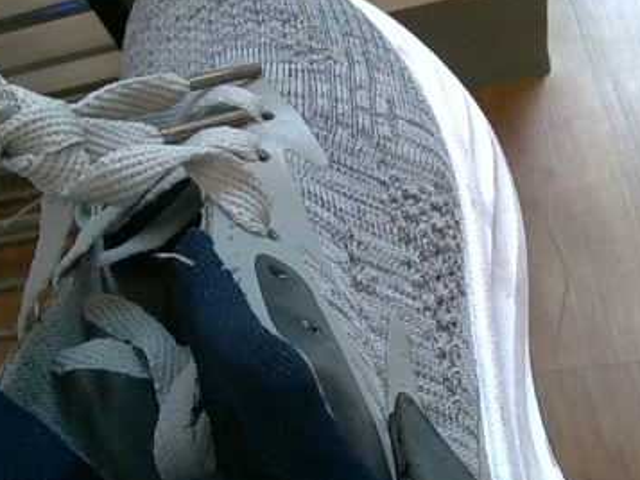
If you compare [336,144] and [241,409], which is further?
[336,144]

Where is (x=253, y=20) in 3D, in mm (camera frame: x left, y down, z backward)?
(17, -56, -184)

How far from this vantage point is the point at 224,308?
3.24 inches

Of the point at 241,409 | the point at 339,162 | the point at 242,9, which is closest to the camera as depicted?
the point at 241,409

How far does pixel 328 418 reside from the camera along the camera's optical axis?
0.240 ft

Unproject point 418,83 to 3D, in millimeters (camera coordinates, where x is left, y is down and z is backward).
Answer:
(-23, -36, -165)

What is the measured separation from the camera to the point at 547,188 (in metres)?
0.682

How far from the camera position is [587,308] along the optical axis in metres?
0.612

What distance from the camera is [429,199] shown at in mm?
147

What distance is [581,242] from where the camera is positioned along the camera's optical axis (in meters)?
0.644

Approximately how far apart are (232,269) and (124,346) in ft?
0.094

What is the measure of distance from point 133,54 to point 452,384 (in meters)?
0.137

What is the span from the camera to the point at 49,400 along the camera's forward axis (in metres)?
0.108

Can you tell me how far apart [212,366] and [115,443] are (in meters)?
0.035

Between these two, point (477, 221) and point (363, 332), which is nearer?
point (363, 332)

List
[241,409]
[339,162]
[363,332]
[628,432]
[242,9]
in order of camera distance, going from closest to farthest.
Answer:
[241,409] → [363,332] → [339,162] → [242,9] → [628,432]

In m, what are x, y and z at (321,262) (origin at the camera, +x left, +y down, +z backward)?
(0.000, 0.004, -0.119)

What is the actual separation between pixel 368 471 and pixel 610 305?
0.589 meters

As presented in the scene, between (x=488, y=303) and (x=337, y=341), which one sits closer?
(x=337, y=341)

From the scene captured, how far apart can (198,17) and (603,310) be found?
20.12 inches

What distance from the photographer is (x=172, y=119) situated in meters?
0.146

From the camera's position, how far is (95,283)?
0.115 metres

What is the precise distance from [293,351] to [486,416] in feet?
0.202
